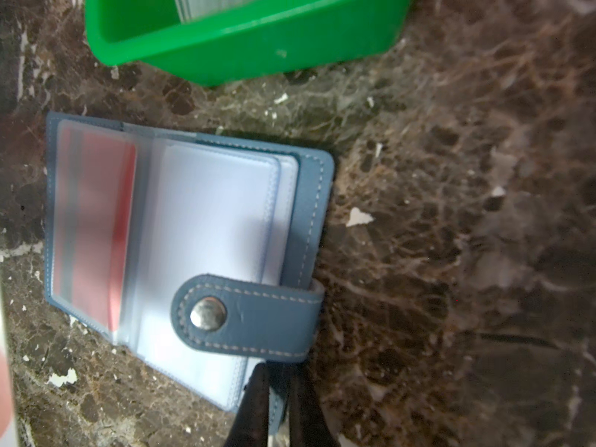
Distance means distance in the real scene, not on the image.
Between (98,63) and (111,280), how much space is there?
0.107 metres

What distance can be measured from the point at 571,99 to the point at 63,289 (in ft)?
0.728

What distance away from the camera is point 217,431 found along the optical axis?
111 millimetres

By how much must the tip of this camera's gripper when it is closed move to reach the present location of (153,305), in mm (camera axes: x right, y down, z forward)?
(-61, -17, 19)

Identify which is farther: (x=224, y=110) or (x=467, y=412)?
(x=224, y=110)

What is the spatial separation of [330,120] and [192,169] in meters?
0.061

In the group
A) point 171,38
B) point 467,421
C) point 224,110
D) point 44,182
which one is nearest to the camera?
point 171,38

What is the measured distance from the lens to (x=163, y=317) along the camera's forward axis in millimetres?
110

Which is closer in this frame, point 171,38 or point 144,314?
point 171,38

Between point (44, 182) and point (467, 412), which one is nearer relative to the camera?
point (467, 412)

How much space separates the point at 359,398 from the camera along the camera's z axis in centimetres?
9.1

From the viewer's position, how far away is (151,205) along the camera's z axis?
111 millimetres

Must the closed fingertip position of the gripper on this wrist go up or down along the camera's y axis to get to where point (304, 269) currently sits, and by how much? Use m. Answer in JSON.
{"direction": "up", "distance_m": 0.037}

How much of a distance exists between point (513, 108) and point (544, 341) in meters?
0.062

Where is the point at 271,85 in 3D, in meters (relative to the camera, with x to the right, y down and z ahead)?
(-0.011, -0.049, 0.098)

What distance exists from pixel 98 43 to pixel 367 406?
0.139m

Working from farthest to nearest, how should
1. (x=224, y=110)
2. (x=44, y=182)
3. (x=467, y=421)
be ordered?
1. (x=44, y=182)
2. (x=224, y=110)
3. (x=467, y=421)

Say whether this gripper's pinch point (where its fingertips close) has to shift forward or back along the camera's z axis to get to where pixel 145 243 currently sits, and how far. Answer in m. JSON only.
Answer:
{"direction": "forward", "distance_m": 0.019}

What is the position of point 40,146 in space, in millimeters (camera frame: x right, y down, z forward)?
(-162, -45, 144)

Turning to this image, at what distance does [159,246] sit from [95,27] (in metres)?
0.075

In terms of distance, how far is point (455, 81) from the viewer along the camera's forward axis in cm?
8.1

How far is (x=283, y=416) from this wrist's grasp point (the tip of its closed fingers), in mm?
18

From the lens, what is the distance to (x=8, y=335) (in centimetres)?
16.4

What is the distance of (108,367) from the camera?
13.2 centimetres

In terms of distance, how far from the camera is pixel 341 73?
0.090 meters

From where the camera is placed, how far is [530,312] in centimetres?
7.7

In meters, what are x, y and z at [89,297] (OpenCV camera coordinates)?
(-0.113, 0.037, 0.125)
